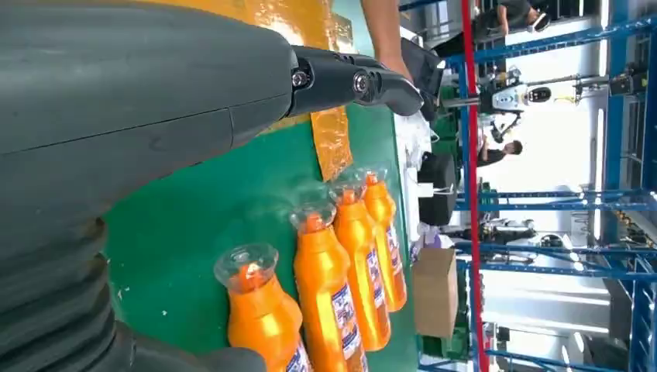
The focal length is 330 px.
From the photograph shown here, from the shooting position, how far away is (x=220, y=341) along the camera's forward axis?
1.136ft

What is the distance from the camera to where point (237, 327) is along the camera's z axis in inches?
12.94

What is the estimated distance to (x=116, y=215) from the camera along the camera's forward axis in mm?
259

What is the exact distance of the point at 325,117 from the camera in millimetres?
569
